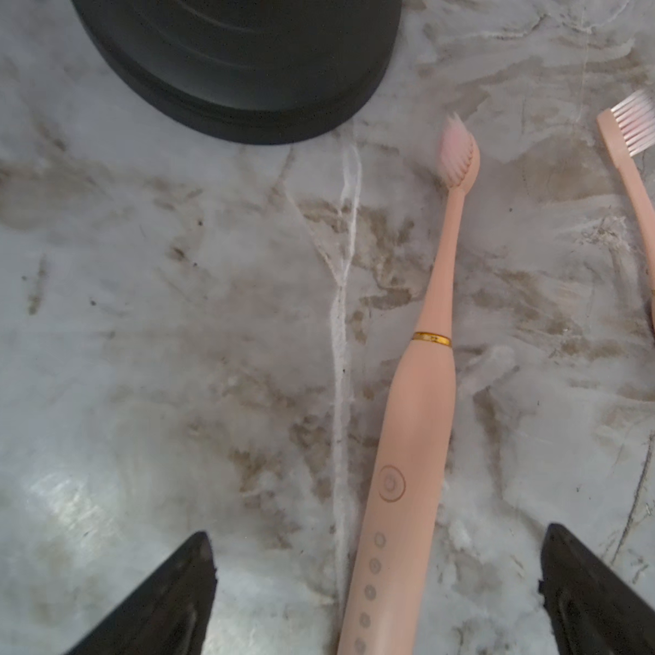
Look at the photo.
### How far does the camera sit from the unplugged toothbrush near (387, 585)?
11.7 centimeters.

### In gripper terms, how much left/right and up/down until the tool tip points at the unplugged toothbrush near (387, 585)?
0.5 centimeters right; 2.9 centimeters down.

